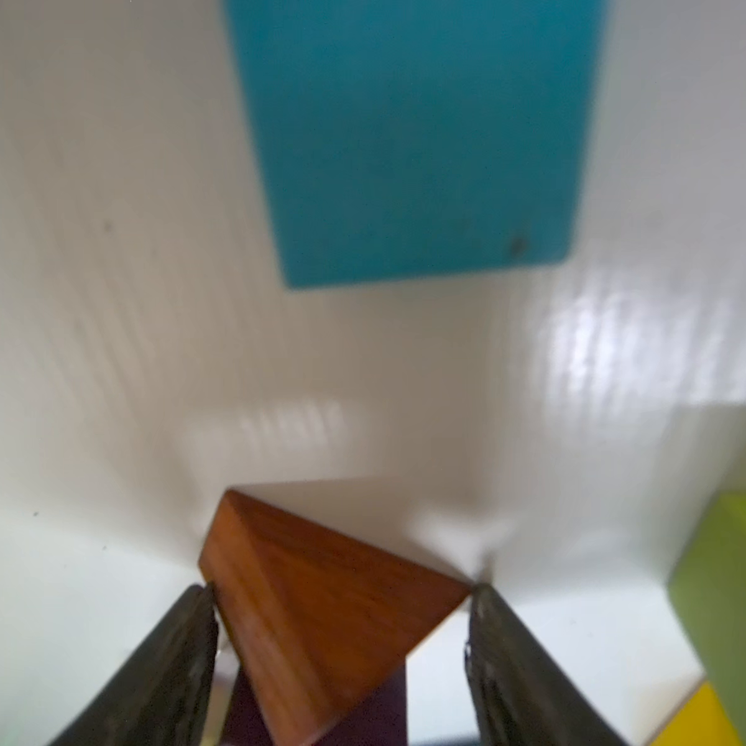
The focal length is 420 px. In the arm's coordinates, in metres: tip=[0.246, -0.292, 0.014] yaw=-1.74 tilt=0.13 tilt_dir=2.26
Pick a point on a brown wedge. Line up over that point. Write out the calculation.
Brown wedge: at (314, 620)
Where the gripper would land: (341, 607)
Gap right in the picture ~ -0.005 m
Gap up in the picture ~ 0.016 m (measured in the arm's xy plane; from this camera angle, the point appears below the landing spot)
Picture right, in the arm's axes = (cos(yaw), sin(yaw)) = (cos(-1.74), sin(-1.74)) = (-0.168, -0.986)
Picture up, in the arm's axes = (-sin(yaw), cos(yaw)) = (0.986, -0.168)
Move = gap right * picture right + gap up * picture up = -0.005 * (-0.168, -0.986) + 0.016 * (0.986, -0.168) = (0.017, 0.002) m
Target = tip + move = (0.246, -0.292) + (0.017, 0.002) = (0.263, -0.290) m
Distance to move = sqrt(0.017**2 + 0.002**2) = 0.017 m
Lined up before the move (within 0.02 m)? 0.017 < 0.02, so yes
